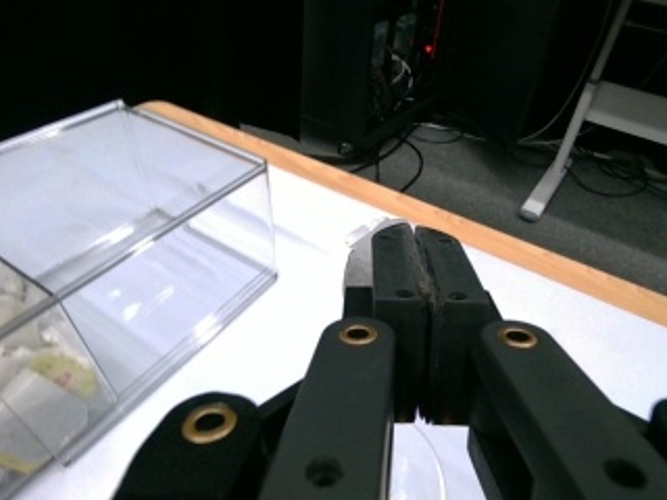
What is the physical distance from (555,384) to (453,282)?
0.097 ft

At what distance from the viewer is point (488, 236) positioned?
0.447m

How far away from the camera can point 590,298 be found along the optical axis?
367 millimetres

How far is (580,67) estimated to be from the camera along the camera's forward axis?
1651 mm

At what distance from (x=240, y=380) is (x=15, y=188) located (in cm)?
20.6

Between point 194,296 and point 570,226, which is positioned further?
point 570,226

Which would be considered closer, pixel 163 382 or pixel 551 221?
pixel 163 382

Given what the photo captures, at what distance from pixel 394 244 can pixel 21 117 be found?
140.2 centimetres

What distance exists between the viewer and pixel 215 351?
0.330 meters

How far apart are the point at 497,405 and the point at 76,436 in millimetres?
280

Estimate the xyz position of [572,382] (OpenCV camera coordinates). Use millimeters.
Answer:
(32, 18, 59)

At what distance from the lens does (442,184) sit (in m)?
1.680

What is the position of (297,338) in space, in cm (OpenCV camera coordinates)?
(-2.6, 6.5, 33.8)

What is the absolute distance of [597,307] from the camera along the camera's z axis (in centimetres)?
36.0

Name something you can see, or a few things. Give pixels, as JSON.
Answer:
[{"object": "clear plastic box", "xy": [130, 196]}]

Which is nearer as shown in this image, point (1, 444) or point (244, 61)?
point (1, 444)

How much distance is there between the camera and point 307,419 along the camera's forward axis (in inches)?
2.16

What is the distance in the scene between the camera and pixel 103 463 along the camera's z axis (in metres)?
0.273
